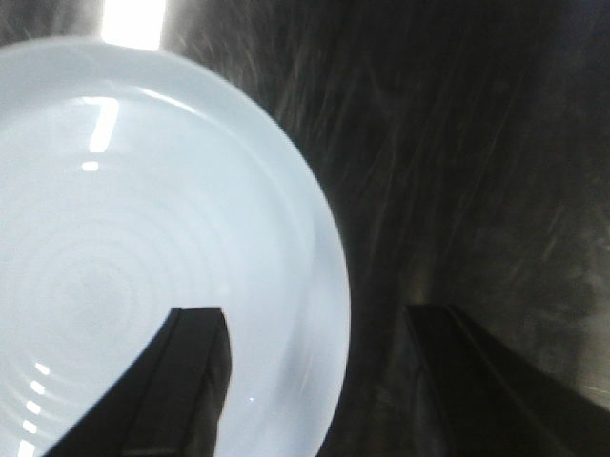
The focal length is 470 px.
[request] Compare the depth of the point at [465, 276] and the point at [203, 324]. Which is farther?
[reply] point at [465, 276]
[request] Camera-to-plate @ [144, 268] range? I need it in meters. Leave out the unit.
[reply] 0.180
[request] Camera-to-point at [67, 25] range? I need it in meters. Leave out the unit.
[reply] 0.192
